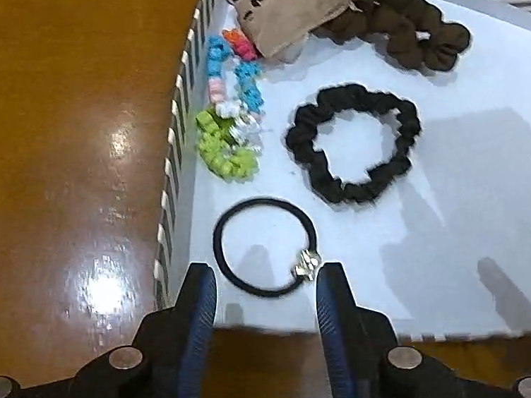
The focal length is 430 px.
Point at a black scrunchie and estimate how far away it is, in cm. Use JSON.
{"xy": [351, 97], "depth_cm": 21.3}
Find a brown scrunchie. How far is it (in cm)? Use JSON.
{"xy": [391, 10], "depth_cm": 21.8}
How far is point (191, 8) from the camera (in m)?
0.24
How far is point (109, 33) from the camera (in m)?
0.22
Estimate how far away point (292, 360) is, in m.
0.17
